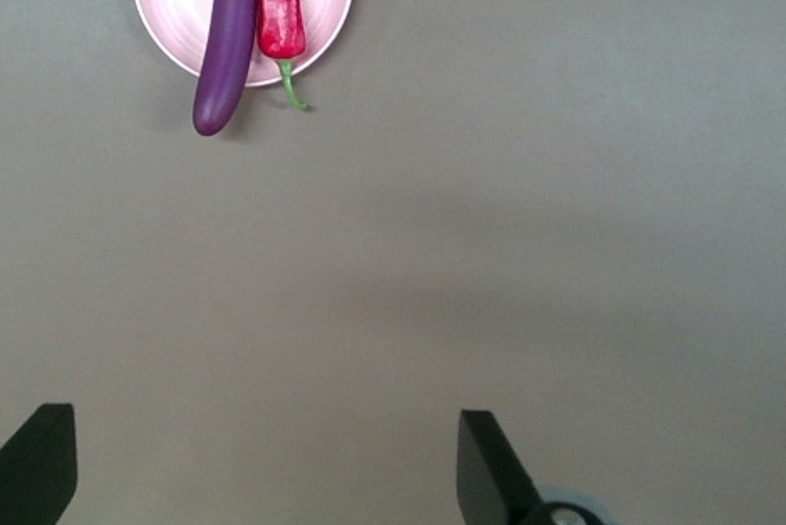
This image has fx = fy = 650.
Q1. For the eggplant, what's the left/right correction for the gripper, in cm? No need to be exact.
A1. Left: 5 centimetres

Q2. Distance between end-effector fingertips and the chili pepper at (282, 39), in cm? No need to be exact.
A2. 45 centimetres

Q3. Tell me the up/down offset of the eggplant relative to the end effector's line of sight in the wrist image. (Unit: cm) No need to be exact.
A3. Up: 19 centimetres

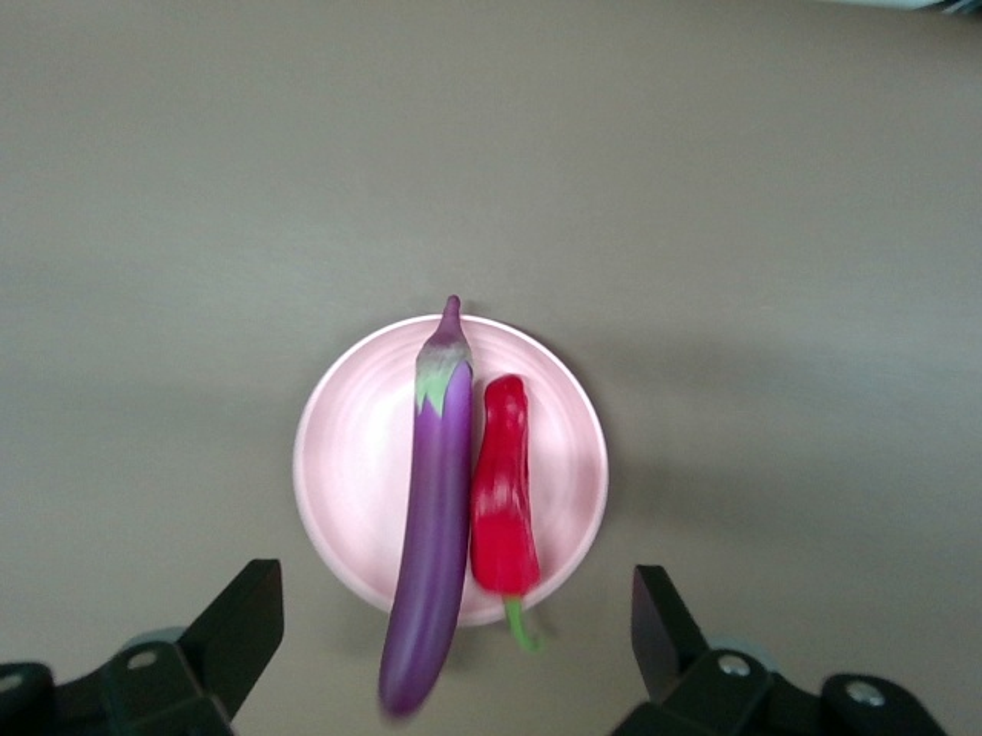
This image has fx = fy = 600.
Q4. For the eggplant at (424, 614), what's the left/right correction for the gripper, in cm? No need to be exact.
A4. Left: 3 centimetres

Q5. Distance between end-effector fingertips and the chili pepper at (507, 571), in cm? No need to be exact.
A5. 20 centimetres

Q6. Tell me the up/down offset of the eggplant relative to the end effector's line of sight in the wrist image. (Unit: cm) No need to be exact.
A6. Down: 9 centimetres

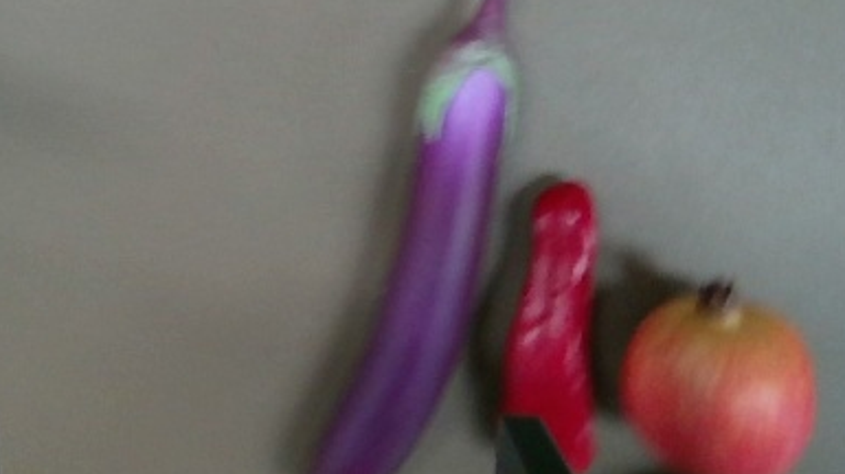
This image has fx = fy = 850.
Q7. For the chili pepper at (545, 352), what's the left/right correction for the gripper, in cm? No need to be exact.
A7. Right: 11 centimetres

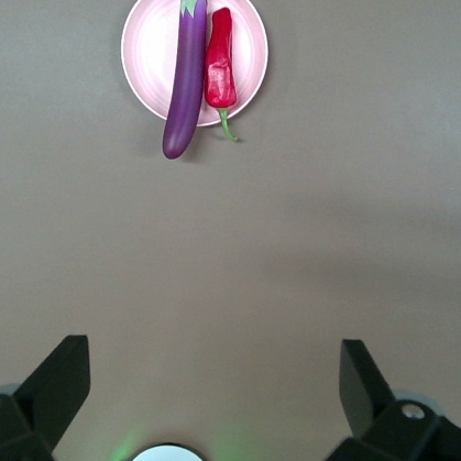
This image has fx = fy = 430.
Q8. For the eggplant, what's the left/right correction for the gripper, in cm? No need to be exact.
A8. Left: 6 centimetres

